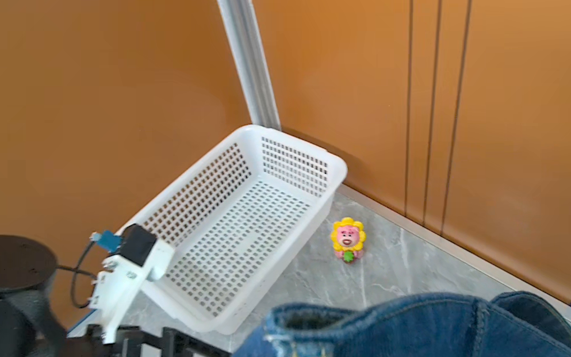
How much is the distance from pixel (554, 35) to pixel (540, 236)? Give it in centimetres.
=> 27.6
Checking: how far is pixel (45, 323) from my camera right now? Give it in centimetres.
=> 26.5
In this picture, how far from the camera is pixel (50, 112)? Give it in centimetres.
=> 56.6
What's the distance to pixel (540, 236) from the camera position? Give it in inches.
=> 20.7
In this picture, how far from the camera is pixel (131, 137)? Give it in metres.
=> 0.667
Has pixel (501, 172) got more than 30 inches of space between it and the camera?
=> No
